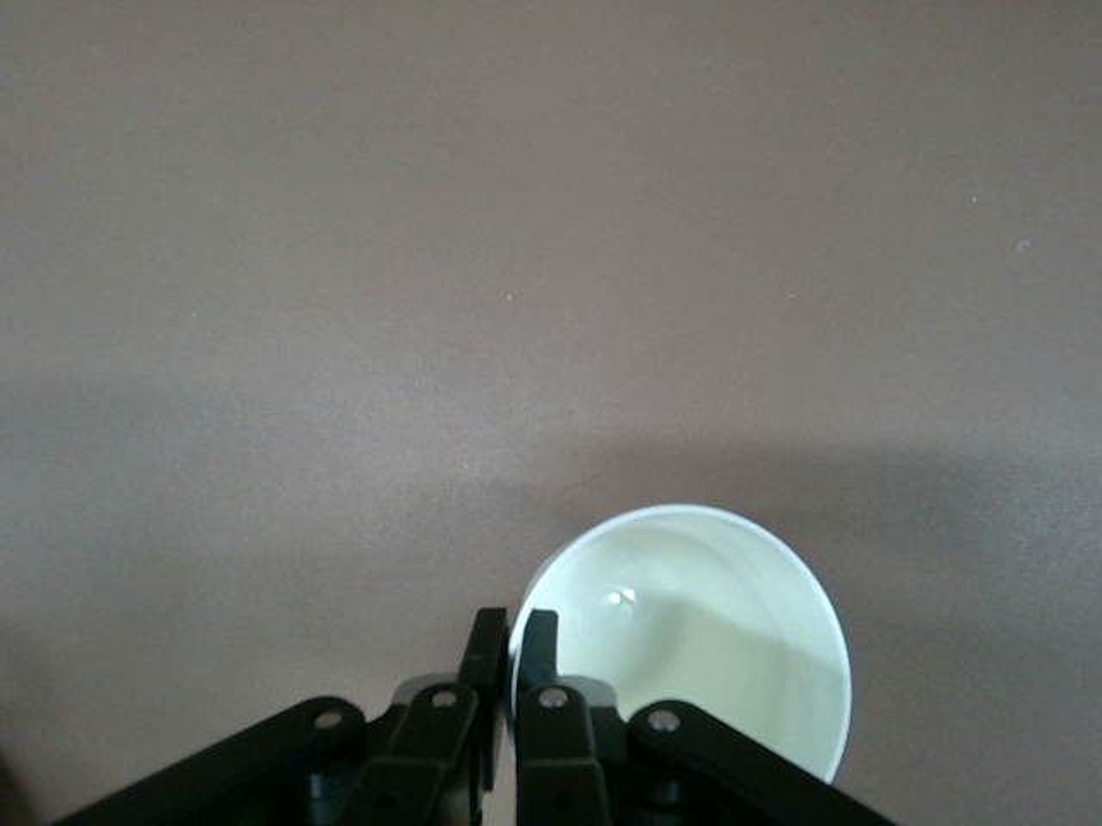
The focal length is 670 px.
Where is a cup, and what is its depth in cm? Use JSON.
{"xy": [679, 601], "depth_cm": 19.9}
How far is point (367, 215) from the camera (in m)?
0.250
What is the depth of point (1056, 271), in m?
0.223
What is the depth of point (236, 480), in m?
0.248
